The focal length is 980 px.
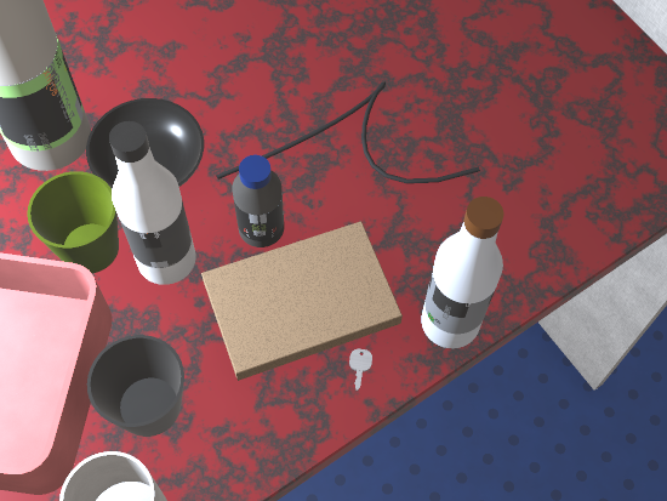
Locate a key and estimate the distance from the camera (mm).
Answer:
(360, 364), 966 mm

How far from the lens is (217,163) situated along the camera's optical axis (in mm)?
1069

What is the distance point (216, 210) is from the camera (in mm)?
1043

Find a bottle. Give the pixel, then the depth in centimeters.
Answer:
[258,203], 94.6 centimeters

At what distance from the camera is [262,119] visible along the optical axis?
109.4cm

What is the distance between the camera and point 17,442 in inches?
36.61

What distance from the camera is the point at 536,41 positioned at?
1148 mm

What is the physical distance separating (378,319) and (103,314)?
0.870ft

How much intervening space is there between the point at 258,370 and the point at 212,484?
0.115m

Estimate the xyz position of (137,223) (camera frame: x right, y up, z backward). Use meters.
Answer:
(-0.175, 0.024, -0.886)

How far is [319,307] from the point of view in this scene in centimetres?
97.2

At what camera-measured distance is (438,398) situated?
1803 millimetres

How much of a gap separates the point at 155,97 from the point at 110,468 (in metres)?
0.433

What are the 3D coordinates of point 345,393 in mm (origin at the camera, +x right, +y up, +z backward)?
(11, -139, -957)

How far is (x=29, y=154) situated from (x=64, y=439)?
31.6cm

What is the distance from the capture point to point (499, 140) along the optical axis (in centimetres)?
108.7
